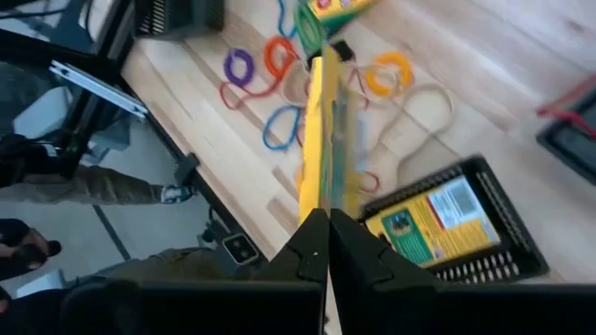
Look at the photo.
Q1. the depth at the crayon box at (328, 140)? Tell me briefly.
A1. In camera coordinates, the crayon box at (328, 140) has a depth of 4.7 in.

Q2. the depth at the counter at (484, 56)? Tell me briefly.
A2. In camera coordinates, the counter at (484, 56) has a depth of 11.9 in.

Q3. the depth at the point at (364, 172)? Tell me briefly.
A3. In camera coordinates, the point at (364, 172) has a depth of 14.3 in.

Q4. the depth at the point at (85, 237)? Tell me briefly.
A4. In camera coordinates, the point at (85, 237) has a depth of 82.8 in.

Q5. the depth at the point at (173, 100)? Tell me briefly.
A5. In camera coordinates, the point at (173, 100) has a depth of 20.1 in.

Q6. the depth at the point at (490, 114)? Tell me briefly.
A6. In camera coordinates, the point at (490, 114) has a depth of 11.9 in.

